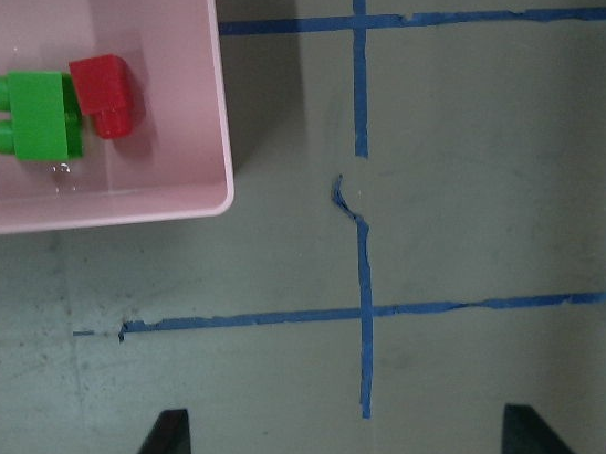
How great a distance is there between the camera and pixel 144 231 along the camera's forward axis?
42.1 cm

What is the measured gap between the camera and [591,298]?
1.477 feet

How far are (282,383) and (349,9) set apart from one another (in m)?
0.315

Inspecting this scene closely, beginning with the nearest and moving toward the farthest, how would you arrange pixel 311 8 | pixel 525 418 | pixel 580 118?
pixel 525 418
pixel 311 8
pixel 580 118

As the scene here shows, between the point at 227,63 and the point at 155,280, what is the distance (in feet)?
0.606

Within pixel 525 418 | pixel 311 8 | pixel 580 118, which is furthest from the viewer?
pixel 580 118

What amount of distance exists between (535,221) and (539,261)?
0.117ft

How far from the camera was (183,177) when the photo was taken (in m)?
0.412

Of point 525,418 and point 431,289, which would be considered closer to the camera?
point 525,418

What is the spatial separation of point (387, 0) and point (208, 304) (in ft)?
0.926

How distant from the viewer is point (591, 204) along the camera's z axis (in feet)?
1.424

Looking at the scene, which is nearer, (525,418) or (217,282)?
(525,418)

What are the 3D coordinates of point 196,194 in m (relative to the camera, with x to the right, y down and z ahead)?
(-0.076, -0.023, 0.369)

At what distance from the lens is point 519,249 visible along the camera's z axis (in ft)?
1.438

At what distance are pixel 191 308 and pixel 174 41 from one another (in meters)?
0.215

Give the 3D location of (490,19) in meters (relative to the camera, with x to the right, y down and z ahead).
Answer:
(0.146, -0.162, 0.402)

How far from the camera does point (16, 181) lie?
1.335 ft

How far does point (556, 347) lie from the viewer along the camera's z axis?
458 millimetres

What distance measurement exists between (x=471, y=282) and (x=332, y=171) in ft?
0.507

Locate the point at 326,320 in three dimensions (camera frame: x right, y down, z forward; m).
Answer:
(0.021, 0.081, 0.443)

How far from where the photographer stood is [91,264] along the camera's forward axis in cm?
42.4

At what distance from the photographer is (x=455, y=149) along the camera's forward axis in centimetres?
41.9
